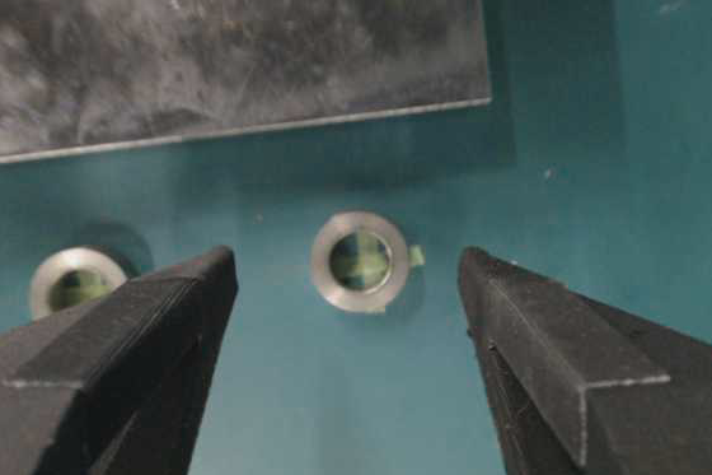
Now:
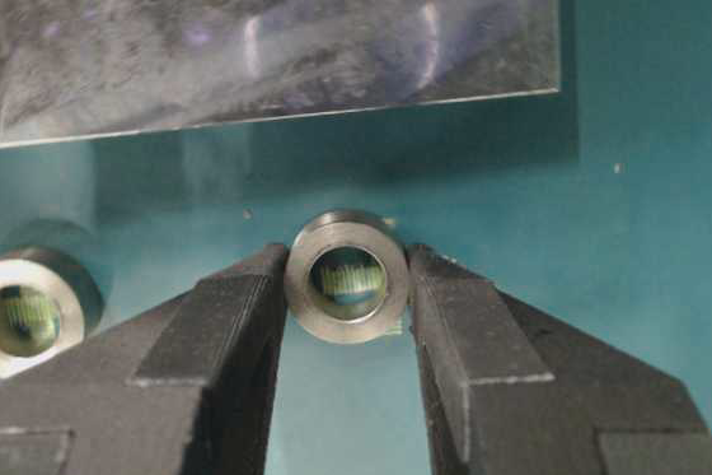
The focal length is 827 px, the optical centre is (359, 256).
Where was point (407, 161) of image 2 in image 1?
[385, 171]
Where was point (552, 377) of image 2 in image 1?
on the gripper
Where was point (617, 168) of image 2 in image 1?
[548, 174]
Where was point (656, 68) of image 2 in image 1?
[573, 94]
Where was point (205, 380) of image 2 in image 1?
on the gripper
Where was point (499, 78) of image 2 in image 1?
[446, 92]
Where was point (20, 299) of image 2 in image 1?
[81, 289]
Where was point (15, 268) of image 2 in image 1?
[81, 257]
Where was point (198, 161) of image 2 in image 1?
[223, 174]
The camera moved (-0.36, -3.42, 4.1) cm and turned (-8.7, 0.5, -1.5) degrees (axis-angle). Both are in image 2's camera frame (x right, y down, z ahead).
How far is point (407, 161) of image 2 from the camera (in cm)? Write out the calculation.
Same point in image 1: (385, 171)
Lens distortion: small
Corrected for the turn = (385, 171) rotated by (8.7, -0.5, 1.5) degrees = (382, 42)
Shift in y = 42 − 161 = -119 px
Pixels from centre = 42 − 256 = -214 px
Depth = (focal length × move down − pixels from centre × move ahead) / shift = (827 × (-3.42) − (-214) × 4.1) / (-119) = (-2828.34 − (-877.4)) / (-119) = -1950.94 / (-119) = 16.4 cm
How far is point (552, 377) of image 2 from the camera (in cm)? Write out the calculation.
Same point in image 1: it moves with the camera, so can't triangulate
Estimated depth ≈ 9.2 cm
